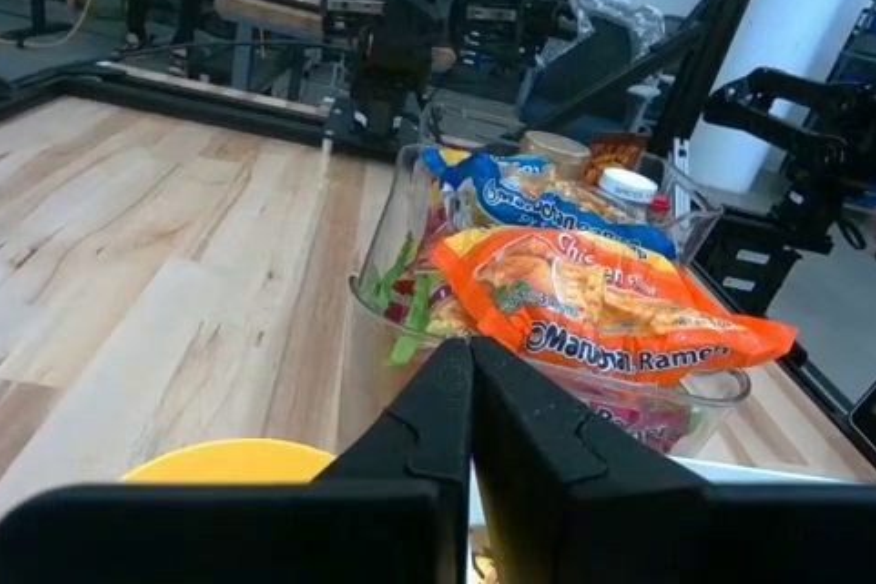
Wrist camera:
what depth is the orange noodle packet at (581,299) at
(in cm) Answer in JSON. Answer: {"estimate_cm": 26.1}
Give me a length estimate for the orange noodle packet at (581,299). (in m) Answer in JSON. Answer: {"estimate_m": 0.160}
